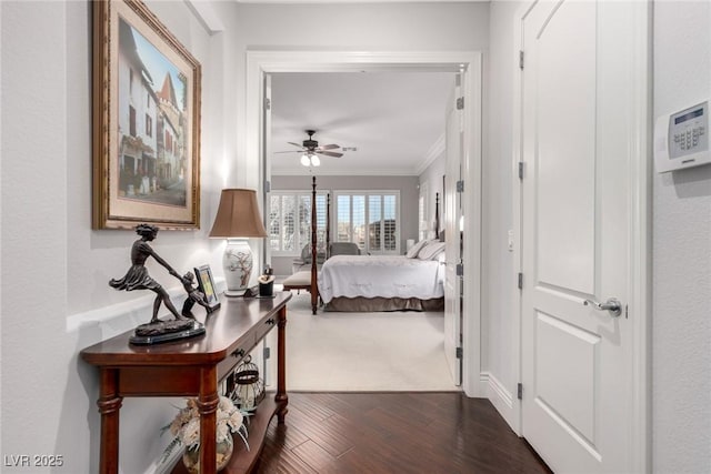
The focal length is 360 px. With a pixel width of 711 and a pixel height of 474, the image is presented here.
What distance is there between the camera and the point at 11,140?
0.94 metres

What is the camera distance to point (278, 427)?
213 cm

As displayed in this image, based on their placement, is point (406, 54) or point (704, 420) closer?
point (704, 420)

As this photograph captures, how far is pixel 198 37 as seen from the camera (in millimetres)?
2164

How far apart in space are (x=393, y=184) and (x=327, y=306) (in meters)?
4.78

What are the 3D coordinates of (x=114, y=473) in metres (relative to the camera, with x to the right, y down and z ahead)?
(-0.81, 0.79, 1.20)

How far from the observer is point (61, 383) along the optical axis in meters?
1.09

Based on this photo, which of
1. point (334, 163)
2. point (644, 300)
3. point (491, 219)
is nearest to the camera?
point (644, 300)

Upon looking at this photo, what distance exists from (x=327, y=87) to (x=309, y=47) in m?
1.47

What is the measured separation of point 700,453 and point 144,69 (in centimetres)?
240

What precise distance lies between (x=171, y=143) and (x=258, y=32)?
130 cm

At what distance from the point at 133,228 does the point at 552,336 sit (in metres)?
1.97

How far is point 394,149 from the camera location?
6934 millimetres

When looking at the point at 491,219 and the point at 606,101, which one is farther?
the point at 491,219

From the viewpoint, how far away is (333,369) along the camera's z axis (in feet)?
9.98

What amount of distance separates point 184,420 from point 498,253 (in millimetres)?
2025

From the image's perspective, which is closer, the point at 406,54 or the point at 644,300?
the point at 644,300

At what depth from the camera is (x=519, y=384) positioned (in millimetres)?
2051

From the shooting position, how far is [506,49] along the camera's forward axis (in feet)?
7.50

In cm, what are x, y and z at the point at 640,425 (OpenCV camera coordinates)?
(97, 64, 122)

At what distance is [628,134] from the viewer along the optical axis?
50.2 inches

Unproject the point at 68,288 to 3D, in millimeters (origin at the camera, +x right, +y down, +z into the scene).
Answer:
(-957, 170, 1192)

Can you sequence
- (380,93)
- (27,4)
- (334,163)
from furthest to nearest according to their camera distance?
(334,163), (380,93), (27,4)
